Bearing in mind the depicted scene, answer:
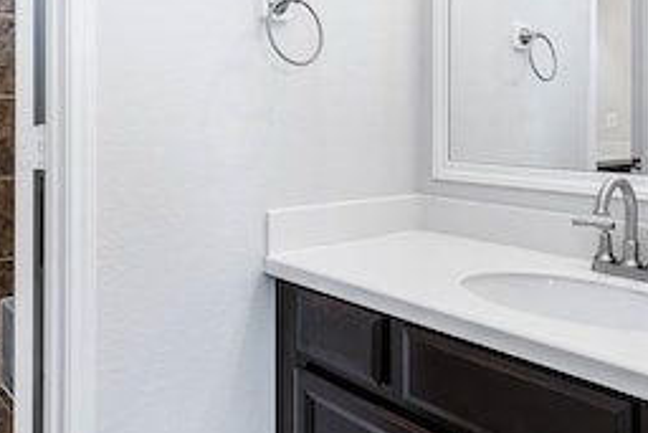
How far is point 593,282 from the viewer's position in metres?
1.45

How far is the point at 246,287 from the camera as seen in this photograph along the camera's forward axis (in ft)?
5.10

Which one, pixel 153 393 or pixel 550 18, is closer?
pixel 153 393

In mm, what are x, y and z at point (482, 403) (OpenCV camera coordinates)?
(259, 303, 1184)

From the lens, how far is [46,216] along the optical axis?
1.25 metres

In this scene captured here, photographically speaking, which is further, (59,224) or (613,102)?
(613,102)

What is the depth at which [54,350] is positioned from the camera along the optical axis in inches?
50.4

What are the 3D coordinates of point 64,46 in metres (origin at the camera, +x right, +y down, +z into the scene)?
(-0.51, -0.33, 1.17)

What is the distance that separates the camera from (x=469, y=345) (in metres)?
1.19

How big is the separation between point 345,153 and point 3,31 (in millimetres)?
1687

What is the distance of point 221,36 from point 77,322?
0.68m

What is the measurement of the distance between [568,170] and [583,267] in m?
0.24

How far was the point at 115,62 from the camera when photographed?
1.25 meters

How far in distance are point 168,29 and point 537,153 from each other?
99 cm

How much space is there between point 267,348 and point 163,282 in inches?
13.9

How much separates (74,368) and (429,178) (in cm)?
109

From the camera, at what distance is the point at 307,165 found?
1.63 m

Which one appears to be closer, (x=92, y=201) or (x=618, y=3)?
(x=92, y=201)

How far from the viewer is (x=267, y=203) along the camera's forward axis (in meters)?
1.56

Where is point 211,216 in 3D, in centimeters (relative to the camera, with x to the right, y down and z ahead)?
(-26, -1, 145)

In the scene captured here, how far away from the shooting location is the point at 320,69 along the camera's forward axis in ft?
5.31
